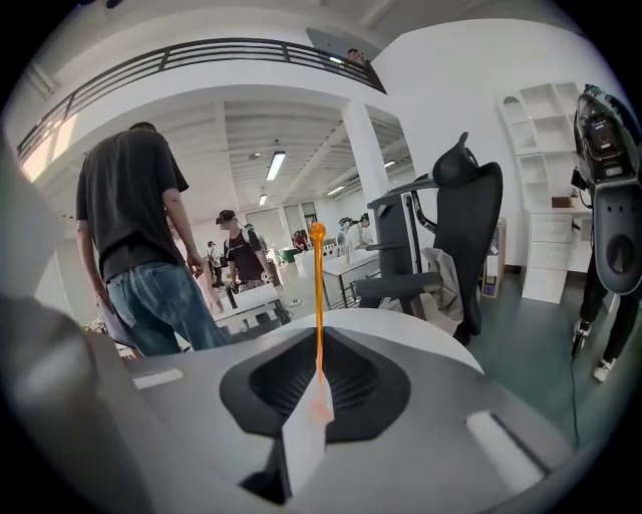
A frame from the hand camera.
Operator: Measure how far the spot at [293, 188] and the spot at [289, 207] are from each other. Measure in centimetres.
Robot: 62.0 centimetres
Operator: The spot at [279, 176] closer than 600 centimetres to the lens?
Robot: yes
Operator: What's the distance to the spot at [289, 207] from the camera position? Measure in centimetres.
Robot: 464.0 centimetres
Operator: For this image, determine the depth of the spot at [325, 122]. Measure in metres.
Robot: 2.035 metres
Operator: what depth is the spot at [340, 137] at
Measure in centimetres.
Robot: 229.8 centimetres
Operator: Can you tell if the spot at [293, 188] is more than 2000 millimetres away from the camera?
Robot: yes
